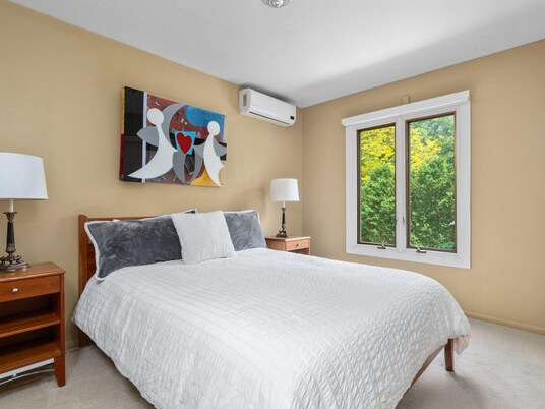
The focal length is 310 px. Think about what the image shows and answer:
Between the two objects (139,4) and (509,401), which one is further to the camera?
(139,4)

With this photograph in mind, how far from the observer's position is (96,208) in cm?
257

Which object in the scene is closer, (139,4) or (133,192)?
(139,4)

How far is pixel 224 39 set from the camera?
2.64m

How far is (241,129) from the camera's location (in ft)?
12.2

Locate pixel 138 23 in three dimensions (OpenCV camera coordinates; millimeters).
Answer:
(-1051, -1418, 2439)

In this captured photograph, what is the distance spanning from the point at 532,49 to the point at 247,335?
3.38 m

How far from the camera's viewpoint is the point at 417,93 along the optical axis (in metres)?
3.35

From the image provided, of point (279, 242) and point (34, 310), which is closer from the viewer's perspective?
point (34, 310)

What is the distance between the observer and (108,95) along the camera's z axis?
2655 millimetres

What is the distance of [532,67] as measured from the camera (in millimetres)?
2670

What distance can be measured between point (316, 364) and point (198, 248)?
5.43 feet

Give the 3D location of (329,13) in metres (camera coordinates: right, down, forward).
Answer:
(0.43, -1.42, 2.29)

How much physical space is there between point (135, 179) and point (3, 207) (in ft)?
2.99

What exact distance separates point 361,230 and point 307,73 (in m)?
2.02

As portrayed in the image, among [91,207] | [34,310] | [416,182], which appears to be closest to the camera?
[34,310]

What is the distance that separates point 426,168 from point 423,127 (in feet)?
1.52

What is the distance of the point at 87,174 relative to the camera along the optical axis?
2536mm

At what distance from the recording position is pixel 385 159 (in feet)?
12.2

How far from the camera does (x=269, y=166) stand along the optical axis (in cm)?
405

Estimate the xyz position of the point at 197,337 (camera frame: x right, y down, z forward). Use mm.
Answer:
(-308, 548, 1257)

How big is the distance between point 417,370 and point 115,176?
2.63 meters

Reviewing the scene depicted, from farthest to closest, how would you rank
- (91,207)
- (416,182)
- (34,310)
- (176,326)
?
(416,182) → (91,207) → (34,310) → (176,326)
